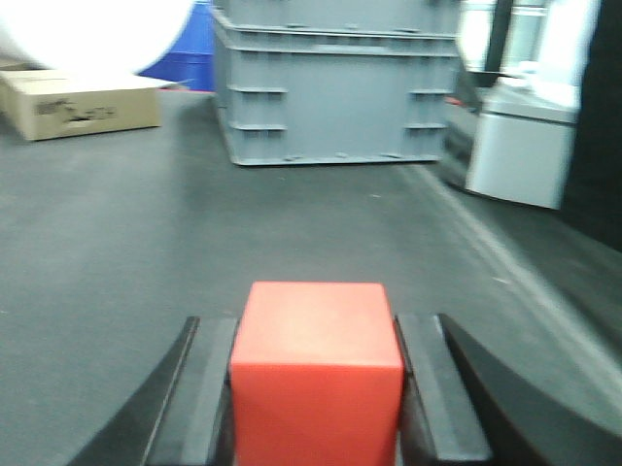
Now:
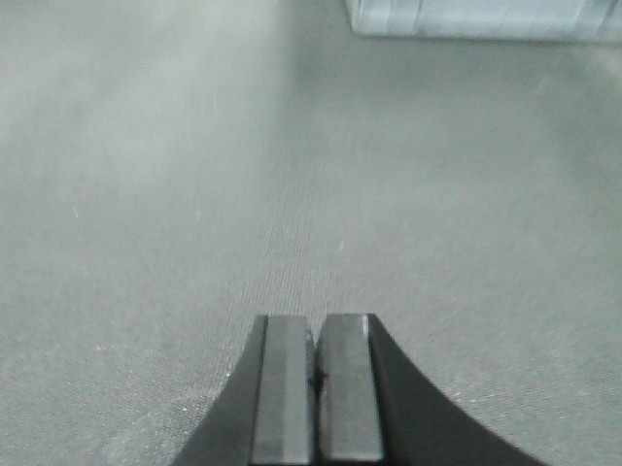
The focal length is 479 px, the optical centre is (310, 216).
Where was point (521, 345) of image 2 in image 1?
hidden
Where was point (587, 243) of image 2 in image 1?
hidden
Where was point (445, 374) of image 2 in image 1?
hidden
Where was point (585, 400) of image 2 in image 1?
hidden
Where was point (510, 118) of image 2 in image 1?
[350, 222]
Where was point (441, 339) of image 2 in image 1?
hidden
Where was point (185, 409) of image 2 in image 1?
out of view
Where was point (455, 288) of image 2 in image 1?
hidden
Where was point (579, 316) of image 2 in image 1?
hidden
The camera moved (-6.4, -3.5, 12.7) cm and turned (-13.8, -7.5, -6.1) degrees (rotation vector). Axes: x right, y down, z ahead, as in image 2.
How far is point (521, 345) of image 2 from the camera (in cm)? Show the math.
Match in image 1: hidden, so can't triangulate
Estimated depth ≈ 30.5 cm
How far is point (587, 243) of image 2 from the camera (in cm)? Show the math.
Match in image 1: hidden, so can't triangulate
Estimated depth ≈ 38.0 cm
